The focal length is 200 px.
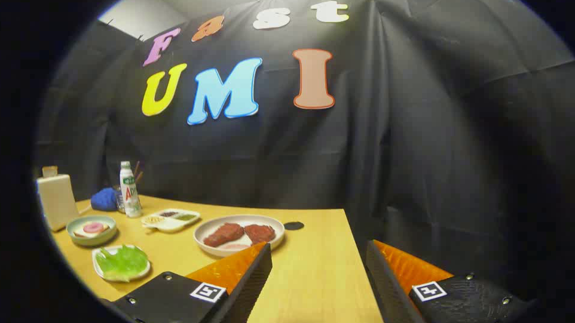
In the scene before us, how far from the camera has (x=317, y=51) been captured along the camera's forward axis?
2.337ft

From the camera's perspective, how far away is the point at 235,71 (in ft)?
2.530

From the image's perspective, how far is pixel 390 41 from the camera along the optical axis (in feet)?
1.785

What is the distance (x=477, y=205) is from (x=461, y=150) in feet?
0.735

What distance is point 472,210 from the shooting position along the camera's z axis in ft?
1.305

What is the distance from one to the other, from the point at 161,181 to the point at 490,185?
1.387 metres

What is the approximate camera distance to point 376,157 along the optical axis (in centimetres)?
64.4

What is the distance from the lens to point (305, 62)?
72.1 cm

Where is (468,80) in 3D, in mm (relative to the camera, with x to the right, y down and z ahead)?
(590, -335, 392)

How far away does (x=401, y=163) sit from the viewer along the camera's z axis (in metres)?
0.599

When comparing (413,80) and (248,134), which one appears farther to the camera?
(248,134)

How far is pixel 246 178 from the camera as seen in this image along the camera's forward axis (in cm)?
75.6

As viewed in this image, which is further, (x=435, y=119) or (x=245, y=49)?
(x=245, y=49)

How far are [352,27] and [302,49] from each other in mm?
251

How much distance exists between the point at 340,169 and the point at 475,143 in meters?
0.512

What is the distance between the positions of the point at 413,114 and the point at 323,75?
39.1 cm

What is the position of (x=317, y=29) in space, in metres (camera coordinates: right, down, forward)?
(0.100, -0.713, 0.713)

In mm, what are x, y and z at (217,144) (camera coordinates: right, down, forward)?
(-295, -83, 780)

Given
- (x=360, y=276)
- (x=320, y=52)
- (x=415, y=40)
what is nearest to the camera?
(x=360, y=276)

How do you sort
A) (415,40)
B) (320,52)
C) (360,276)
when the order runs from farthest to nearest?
(320,52)
(415,40)
(360,276)

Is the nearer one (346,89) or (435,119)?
(435,119)

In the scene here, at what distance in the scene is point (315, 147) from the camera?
2.321 feet

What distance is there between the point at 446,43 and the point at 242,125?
876 mm
